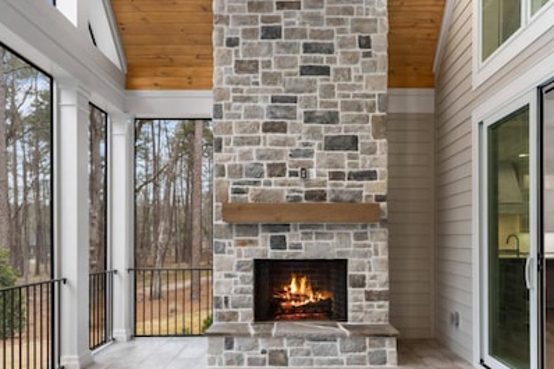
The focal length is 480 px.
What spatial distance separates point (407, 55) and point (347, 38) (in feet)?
3.64

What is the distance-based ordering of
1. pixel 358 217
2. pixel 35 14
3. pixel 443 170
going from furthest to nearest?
pixel 443 170
pixel 358 217
pixel 35 14

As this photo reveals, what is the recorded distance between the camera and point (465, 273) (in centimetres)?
460

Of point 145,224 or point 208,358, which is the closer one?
point 208,358

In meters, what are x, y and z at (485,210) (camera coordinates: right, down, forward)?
(1.87, 0.24, 4.26)

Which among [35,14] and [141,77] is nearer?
[35,14]

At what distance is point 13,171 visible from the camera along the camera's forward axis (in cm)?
487

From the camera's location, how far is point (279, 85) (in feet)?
15.8

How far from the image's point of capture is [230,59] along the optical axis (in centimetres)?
486

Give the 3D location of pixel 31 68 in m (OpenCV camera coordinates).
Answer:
(-2.27, -1.06, 4.63)

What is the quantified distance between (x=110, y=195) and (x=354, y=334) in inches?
127

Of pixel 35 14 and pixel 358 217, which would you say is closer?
pixel 35 14

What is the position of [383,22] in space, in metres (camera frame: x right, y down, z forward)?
(1.06, -1.60, 4.84)

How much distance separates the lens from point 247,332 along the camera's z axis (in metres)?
4.37

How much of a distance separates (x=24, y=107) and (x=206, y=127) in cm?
200

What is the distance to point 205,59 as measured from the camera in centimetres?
567

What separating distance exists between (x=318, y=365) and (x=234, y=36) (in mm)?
3264

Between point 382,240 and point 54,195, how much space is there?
3.09m

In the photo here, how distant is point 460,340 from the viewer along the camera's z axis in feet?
15.4

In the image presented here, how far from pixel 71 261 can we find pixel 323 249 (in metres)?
2.34

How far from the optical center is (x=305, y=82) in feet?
15.8

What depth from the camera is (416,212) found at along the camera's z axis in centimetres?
565

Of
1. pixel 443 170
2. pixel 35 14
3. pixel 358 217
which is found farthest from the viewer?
pixel 443 170
